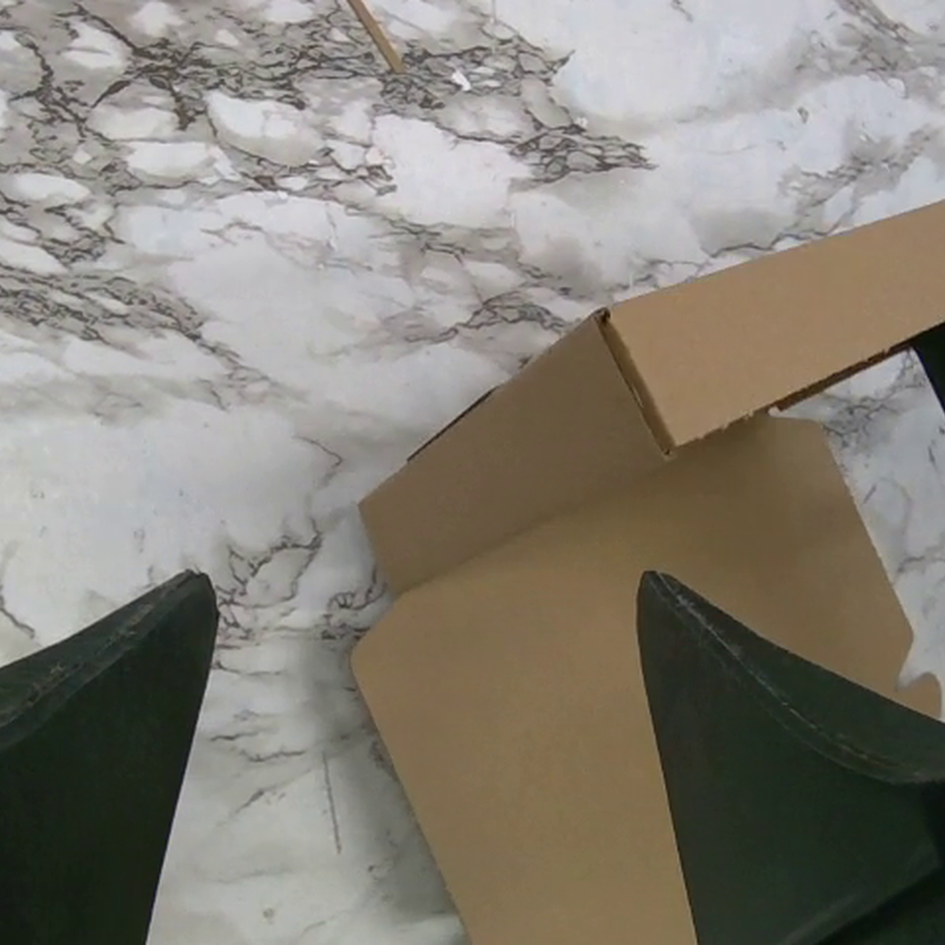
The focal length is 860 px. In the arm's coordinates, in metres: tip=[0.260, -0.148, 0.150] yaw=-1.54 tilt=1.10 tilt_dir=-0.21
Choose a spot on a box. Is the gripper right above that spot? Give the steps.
Box: pixel (615, 471)
Spot straight below the gripper: (255, 612)
Gap right in the image ≈ 0.038 m
Gap up in the image ≈ 0.023 m
Image right, in the arm's axes = (cos(yaw), sin(yaw)) = (cos(-1.54), sin(-1.54)) = (0.031, -1.000)
Image up, in the arm's axes = (-sin(yaw), cos(yaw)) = (1.000, 0.031)
Move = gap right · image right + gap up · image up = 0.038 · (0.031, -1.000) + 0.023 · (1.000, 0.031) = (0.024, -0.037) m
New position = tip + move = (0.260, -0.148) + (0.024, -0.037) = (0.284, -0.185) m
Distance to move = √(0.024² + (-0.037)²) = 0.044 m
Lined up (within 0.02 m)? 0.044 ≥ 0.02, so no
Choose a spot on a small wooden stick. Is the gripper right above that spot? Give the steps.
Small wooden stick: pixel (384, 44)
Spot straight below the gripper: (255, 612)
Gap right in the image ≈ 0.037 m
Gap up in the image ≈ 0.209 m
Image right, in the arm's axes = (cos(yaw), sin(yaw)) = (cos(-1.54), sin(-1.54)) = (0.031, -1.000)
Image up, in the arm's axes = (-sin(yaw), cos(yaw)) = (1.000, 0.031)
Move = gap right · image right + gap up · image up = 0.037 · (0.031, -1.000) + 0.209 · (1.000, 0.031) = (0.210, -0.031) m
New position = tip + move = (0.260, -0.148) + (0.210, -0.031) = (0.470, -0.179) m
Distance to move = √(0.210² + (-0.031)²) = 0.212 m
Lined up (within 0.02 m)? 0.212 ≥ 0.02, so no
